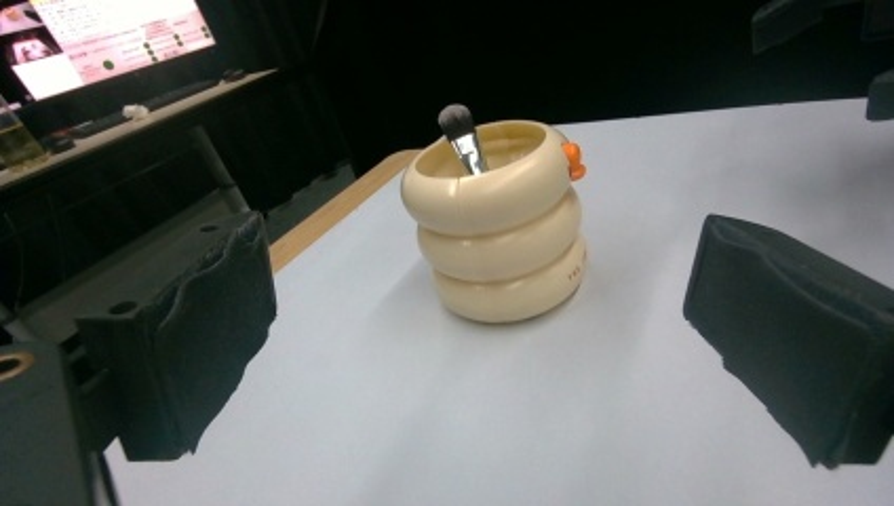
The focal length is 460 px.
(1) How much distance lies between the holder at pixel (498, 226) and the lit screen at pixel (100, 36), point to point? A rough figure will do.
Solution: 169 cm
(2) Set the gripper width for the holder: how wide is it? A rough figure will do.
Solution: 10 cm
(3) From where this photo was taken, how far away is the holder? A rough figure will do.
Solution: 24 cm
